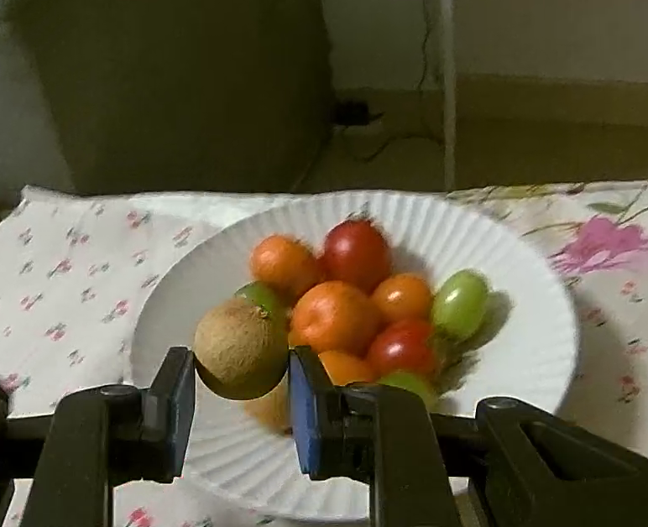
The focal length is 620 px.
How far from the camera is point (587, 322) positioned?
0.337 meters

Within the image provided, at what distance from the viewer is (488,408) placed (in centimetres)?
9.3

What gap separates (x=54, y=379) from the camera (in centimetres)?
32.8

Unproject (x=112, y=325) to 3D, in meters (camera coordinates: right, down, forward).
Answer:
(-0.127, 0.039, 0.362)

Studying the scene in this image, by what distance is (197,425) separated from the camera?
0.263 metres

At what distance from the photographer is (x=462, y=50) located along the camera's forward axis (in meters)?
1.192

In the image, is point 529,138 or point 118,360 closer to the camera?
point 118,360

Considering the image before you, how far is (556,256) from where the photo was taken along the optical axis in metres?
0.388

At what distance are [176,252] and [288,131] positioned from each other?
572 millimetres

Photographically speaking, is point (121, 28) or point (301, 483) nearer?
point (301, 483)

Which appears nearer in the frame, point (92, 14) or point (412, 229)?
point (412, 229)

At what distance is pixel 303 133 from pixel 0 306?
2.334ft

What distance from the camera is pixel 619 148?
1.139 m

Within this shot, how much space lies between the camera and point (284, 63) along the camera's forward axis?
0.895m

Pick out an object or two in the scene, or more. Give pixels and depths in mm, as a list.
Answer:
- white ribbed plate (530,284): 303 mm

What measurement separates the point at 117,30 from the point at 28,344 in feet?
0.912

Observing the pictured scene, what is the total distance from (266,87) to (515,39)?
609 mm

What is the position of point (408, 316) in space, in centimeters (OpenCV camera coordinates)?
(4.1, 2.6, 30.3)
